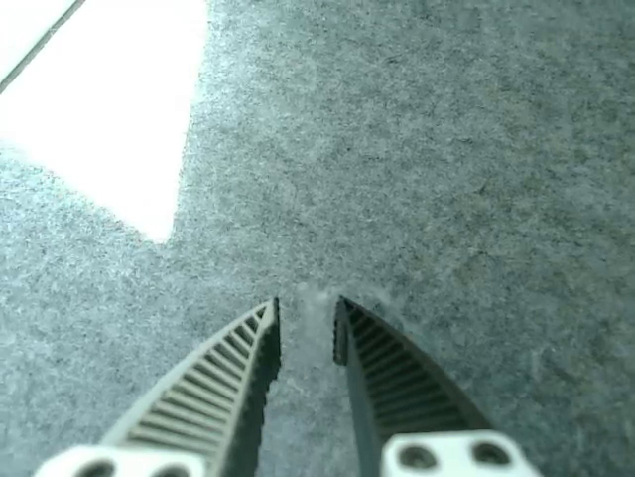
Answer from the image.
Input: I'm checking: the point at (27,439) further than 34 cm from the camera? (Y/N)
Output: N.
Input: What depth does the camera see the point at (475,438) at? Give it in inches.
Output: 3.0 in.
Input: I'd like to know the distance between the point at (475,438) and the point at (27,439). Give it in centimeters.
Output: 17.2 cm.
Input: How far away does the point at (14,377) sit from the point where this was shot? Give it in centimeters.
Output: 18.0 cm.
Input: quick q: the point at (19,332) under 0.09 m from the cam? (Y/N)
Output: N.
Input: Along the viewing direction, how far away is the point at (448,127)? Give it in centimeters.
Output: 21.7 cm.
